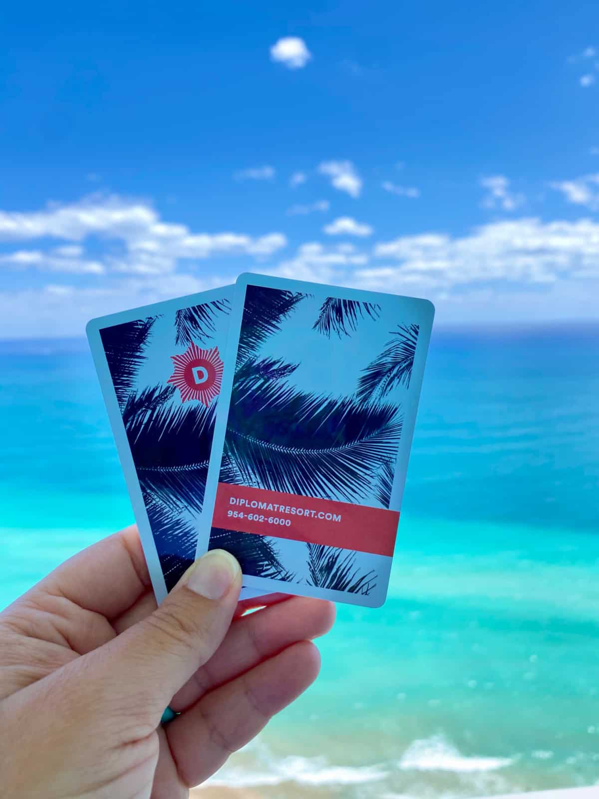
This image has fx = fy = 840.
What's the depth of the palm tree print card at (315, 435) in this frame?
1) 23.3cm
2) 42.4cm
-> 1
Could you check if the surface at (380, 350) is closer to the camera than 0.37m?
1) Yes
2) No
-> 1
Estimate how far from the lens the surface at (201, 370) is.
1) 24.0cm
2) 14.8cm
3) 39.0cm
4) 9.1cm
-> 1
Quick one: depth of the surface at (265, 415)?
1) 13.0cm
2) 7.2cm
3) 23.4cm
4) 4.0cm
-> 3
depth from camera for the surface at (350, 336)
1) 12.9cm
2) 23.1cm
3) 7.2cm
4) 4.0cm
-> 2
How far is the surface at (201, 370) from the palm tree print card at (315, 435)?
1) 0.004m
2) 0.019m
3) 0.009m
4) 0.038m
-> 4
